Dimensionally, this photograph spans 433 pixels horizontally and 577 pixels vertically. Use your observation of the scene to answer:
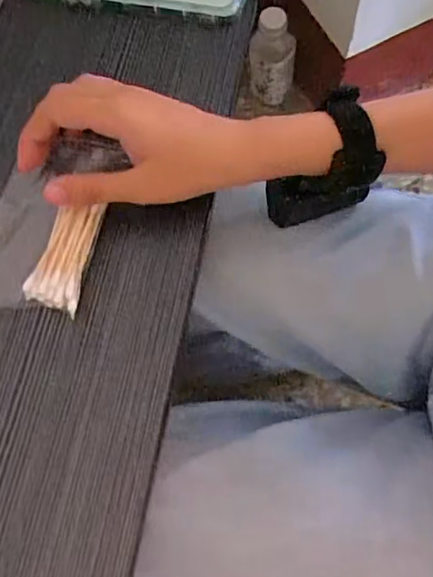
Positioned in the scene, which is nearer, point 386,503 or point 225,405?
point 386,503

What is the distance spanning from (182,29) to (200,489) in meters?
0.307

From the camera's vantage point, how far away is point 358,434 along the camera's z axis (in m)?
0.399

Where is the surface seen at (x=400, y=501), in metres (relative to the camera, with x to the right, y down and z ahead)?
(0.112, 0.128, 0.365)

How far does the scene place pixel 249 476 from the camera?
36.4 centimetres

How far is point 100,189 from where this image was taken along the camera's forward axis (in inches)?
13.44

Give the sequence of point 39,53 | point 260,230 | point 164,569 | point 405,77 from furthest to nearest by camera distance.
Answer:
point 405,77
point 39,53
point 260,230
point 164,569

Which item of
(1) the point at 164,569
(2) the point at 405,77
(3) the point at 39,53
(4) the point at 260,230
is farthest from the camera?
(2) the point at 405,77

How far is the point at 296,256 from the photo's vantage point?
1.284 feet

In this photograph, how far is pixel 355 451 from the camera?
386mm

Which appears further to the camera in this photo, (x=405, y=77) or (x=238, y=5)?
(x=405, y=77)

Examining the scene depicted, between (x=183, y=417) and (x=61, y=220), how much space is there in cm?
14.9

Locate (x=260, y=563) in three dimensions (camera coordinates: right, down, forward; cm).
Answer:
(2.6, 15.3, 35.1)

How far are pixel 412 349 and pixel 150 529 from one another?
8.31 inches

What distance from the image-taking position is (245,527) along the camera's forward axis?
13.92 inches

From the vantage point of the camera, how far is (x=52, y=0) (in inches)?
16.31

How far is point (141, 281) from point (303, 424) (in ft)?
0.463

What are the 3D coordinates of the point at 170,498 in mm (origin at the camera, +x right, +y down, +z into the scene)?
(-25, 117, 353)

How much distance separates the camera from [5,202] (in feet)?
1.234

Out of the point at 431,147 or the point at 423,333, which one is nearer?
the point at 431,147

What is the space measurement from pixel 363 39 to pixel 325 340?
1.699 ft

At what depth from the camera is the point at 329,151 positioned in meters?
0.339

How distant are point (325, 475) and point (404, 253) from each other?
0.498 ft
